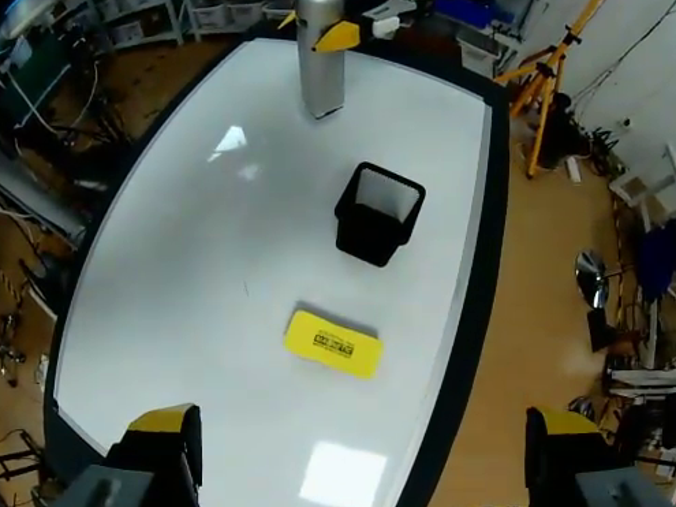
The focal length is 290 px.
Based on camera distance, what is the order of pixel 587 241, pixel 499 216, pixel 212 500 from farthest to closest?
1. pixel 587 241
2. pixel 499 216
3. pixel 212 500

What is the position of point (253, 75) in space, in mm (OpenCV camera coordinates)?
(-178, -366, 491)

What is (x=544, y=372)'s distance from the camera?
106.0 centimetres

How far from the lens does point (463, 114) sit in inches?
18.99

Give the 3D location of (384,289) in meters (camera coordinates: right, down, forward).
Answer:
(0.059, 0.045, 0.362)

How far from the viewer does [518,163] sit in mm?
1468

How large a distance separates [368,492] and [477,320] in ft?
0.916

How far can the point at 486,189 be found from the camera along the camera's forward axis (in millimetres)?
426

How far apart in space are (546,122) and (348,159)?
1.760 metres

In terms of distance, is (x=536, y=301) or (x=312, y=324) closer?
(x=312, y=324)

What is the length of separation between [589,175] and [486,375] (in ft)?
5.839

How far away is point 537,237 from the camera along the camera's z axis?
1301 millimetres

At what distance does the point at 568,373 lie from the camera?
3.459 feet

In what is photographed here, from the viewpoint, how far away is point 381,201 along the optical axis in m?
0.353

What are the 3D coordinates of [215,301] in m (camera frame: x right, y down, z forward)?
(-0.161, 0.058, 0.347)

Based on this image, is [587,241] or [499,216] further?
[587,241]

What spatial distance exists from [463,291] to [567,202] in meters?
1.702

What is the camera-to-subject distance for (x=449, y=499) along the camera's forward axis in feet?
2.818

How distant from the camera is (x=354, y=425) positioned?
30.4 centimetres

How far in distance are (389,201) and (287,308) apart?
0.595 feet

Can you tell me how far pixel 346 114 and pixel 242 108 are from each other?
18.8 cm

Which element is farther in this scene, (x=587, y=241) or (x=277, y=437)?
(x=587, y=241)

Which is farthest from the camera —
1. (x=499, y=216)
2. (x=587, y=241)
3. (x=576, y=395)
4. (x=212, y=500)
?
(x=587, y=241)
